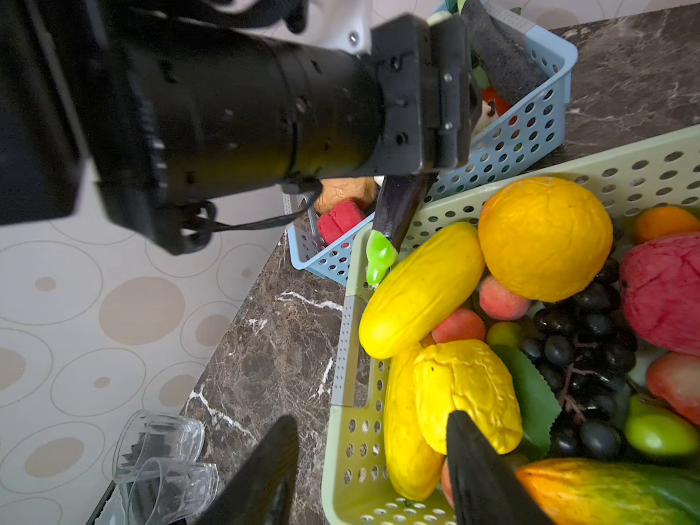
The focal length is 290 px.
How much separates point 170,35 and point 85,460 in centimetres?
62.5

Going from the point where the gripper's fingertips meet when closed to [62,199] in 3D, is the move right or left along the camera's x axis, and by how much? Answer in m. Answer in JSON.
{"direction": "left", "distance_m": 0.075}

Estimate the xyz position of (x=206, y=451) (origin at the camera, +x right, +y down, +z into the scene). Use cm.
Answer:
(-18.8, 23.5, 40.8)

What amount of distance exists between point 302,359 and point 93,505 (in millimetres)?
458

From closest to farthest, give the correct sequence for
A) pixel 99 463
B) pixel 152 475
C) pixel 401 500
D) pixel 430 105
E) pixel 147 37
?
pixel 147 37
pixel 430 105
pixel 401 500
pixel 152 475
pixel 99 463

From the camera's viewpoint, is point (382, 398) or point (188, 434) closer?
point (382, 398)

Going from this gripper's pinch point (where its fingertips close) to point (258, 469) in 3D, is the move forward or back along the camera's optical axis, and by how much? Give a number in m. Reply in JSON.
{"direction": "back", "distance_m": 0.024}

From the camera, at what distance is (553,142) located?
26.2 centimetres

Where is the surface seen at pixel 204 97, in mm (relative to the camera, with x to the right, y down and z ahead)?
(-44, -47, 93)

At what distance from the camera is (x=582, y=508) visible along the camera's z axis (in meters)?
0.14

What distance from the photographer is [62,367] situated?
1.411 ft

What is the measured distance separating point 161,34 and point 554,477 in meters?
0.25

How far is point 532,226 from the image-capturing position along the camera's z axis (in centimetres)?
15.4

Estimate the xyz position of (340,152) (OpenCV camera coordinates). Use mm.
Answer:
(-4, -49, 138)

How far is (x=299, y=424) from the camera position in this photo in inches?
13.11

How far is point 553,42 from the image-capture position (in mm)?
219

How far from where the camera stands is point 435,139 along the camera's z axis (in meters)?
0.15

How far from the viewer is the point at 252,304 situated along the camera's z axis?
0.48 metres

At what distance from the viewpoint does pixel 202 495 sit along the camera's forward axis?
0.36 metres

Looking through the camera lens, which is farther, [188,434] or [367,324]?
[188,434]

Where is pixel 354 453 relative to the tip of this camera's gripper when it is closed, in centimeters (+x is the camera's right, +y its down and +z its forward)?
(-0.3, 7.9, 11.9)

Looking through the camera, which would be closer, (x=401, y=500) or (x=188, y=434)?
(x=401, y=500)

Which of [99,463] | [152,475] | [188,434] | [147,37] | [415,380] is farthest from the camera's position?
[99,463]

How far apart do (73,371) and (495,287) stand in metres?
0.55

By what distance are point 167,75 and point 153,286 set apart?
0.46m

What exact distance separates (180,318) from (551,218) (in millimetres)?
537

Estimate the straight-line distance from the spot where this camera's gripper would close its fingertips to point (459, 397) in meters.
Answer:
0.09
